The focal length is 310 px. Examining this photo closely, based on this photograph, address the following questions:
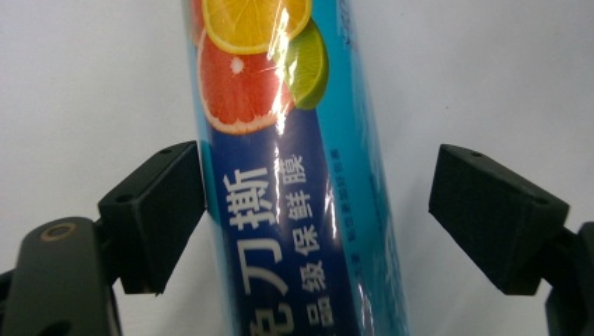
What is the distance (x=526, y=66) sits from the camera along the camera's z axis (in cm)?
14.1

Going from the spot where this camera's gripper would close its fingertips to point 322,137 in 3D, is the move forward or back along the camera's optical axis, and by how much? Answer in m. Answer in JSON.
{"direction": "back", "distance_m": 0.035}

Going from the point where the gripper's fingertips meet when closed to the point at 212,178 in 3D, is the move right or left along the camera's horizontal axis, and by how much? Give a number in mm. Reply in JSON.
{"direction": "left", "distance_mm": 33}

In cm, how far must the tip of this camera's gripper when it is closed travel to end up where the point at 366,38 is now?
7.3

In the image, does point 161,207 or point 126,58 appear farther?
point 126,58

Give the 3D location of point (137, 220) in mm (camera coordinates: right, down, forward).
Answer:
(-36, 12, 68)

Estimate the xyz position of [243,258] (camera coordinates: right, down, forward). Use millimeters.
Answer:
(-14, 23, 77)

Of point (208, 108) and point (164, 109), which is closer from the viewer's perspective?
point (208, 108)

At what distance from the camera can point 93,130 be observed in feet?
0.45

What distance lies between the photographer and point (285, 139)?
0.08m

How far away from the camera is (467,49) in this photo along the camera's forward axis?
0.464ft

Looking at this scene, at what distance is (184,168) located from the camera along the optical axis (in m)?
0.09

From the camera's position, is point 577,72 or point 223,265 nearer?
point 223,265

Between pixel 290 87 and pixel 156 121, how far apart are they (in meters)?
0.09

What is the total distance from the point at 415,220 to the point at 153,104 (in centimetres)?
13.0

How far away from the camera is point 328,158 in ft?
0.25

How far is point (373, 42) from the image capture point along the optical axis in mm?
141

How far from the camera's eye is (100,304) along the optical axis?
0.160 ft

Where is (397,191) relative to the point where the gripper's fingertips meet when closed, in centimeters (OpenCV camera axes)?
(3.5, 0.8, 2.4)

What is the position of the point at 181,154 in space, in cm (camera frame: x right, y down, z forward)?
(-3.4, -0.4, 8.8)

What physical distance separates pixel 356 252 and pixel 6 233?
15.4 centimetres

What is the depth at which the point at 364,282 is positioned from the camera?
7.6 centimetres

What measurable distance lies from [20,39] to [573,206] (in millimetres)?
265

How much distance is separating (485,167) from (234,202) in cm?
6.8

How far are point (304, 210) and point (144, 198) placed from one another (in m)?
0.04
